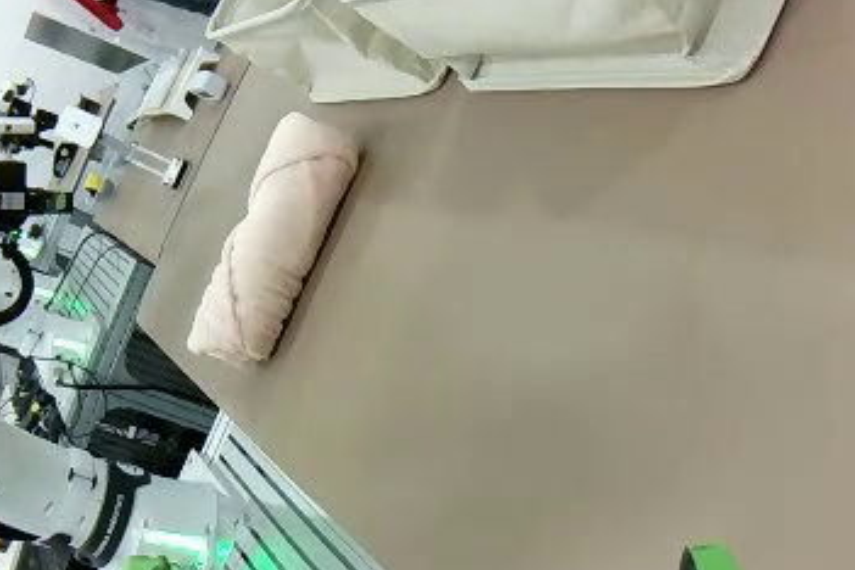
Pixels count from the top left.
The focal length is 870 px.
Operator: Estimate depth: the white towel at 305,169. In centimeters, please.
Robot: 68.8
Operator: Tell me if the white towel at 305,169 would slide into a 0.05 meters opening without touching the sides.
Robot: no
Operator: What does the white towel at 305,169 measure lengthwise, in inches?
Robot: 8.2
